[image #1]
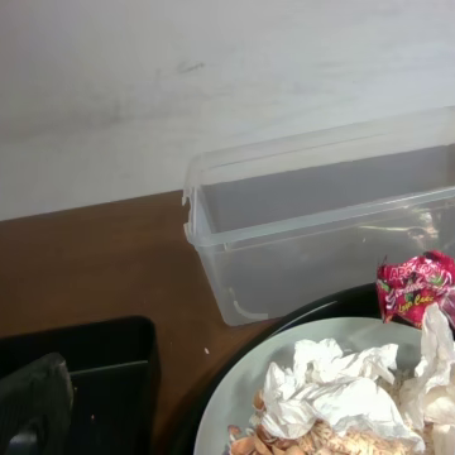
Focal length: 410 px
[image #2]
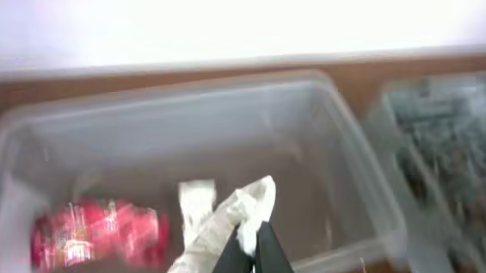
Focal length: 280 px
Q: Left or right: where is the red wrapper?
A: left
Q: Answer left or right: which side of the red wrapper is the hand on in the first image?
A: left
